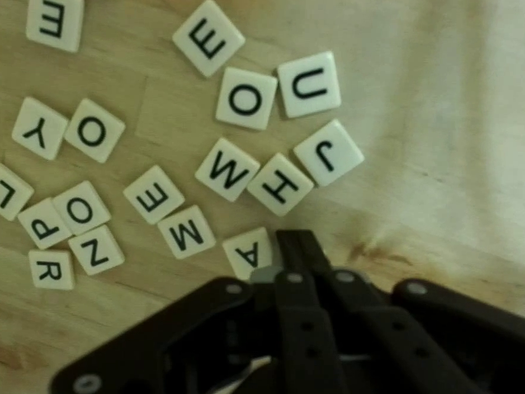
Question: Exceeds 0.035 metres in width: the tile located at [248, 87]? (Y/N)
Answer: N.

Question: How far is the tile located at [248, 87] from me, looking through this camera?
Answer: 0.15 metres.

